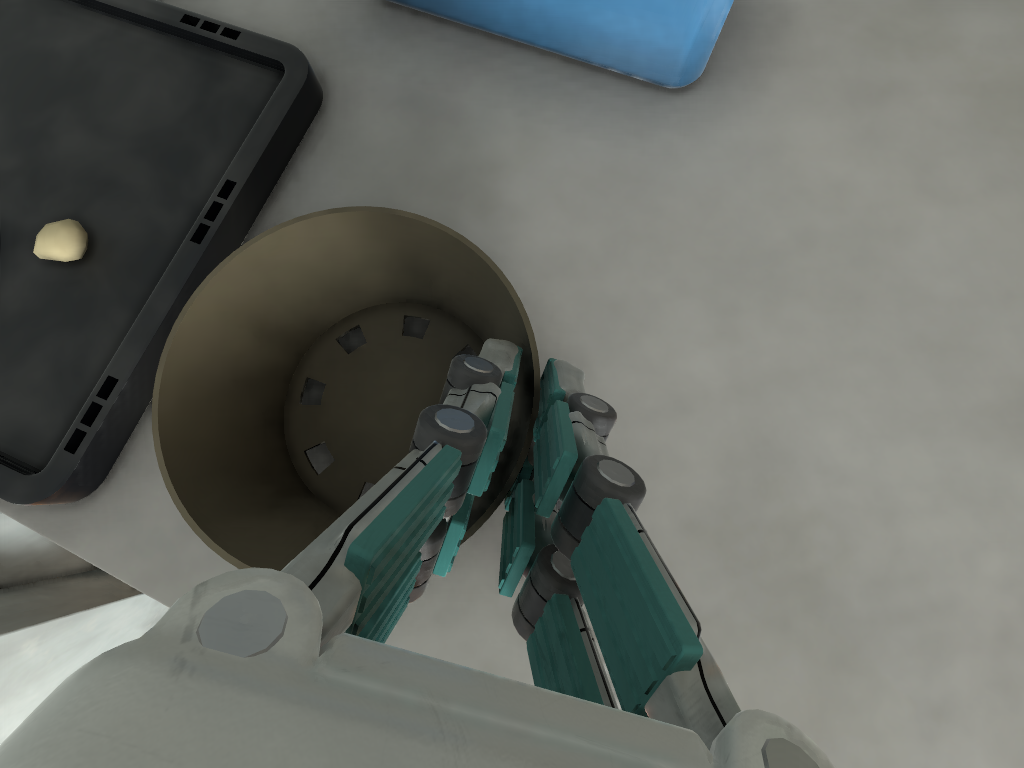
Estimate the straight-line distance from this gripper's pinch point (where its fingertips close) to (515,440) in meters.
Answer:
0.012

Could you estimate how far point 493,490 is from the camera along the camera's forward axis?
0.151 metres

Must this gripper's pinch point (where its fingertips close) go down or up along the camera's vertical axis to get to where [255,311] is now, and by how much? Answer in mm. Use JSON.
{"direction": "up", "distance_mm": 45}

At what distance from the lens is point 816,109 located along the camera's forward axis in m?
0.240

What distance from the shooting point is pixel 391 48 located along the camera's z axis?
25.7cm

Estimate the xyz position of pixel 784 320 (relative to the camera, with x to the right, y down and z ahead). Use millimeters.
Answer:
(131, -30, 215)

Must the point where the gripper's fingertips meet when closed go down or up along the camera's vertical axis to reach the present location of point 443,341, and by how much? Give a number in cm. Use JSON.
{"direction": "up", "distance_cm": 3.6}

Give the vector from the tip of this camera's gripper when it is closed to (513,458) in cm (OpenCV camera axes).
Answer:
(0.1, 0.8, 0.1)

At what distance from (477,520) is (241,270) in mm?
123

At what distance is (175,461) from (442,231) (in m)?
0.117

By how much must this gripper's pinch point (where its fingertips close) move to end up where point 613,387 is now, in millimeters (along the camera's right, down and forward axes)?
(48, -15, 63)

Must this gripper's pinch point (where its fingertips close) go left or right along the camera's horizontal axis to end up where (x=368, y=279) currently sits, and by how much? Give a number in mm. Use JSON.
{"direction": "left", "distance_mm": 62}

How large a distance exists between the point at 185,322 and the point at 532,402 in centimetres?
12.2

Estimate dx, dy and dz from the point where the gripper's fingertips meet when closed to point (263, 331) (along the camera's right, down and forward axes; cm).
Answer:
(-10.1, -3.8, 3.6)

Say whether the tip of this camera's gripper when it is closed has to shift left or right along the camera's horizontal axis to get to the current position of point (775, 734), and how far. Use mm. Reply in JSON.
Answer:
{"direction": "right", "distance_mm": 32}

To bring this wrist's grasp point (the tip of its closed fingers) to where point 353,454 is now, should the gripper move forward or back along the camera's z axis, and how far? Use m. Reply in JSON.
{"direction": "forward", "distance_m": 0.050}

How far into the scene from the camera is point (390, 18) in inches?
10.31

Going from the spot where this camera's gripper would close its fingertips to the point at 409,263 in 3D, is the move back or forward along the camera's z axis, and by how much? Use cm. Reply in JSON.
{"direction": "forward", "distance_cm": 3.6}

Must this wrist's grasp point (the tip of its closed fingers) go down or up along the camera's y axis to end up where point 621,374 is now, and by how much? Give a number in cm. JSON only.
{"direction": "up", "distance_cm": 2.1}

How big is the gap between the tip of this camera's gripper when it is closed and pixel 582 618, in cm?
6.3
